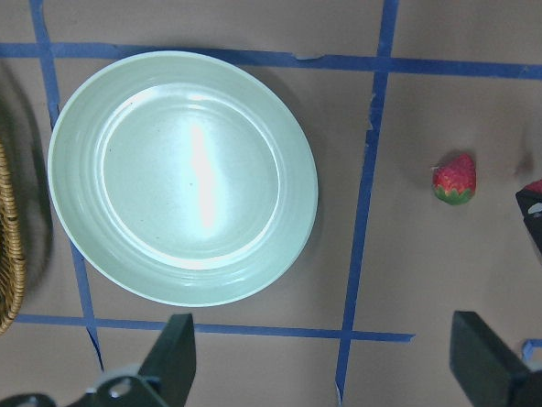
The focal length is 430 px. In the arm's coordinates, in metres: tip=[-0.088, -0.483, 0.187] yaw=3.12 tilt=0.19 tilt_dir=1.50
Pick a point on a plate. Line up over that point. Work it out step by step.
Plate: pixel (183, 171)
Going straight down, the gripper lands at: (313, 184)
Gap right in the picture ≈ -0.098 m
Gap up in the picture ≈ 0.006 m
Picture right, in the arm's axes = (cos(yaw), sin(yaw)) = (cos(3.12), sin(3.12)) = (-1.000, 0.022)
Picture up, in the arm's axes = (-sin(yaw), cos(yaw)) = (-0.022, -1.000)
Move = gap right × picture right + gap up × picture up = -0.098 × (-1.000, 0.022) + 0.006 × (-0.022, -1.000) = (0.098, -0.008) m
New position = tip + move = (-0.088, -0.483) + (0.098, -0.008) = (0.010, -0.491) m
Length of the move = √(0.098² + (-0.008)²) = 0.098 m
Lined up to begin with (within 0.02 m)? 0.098 ≥ 0.02, so no
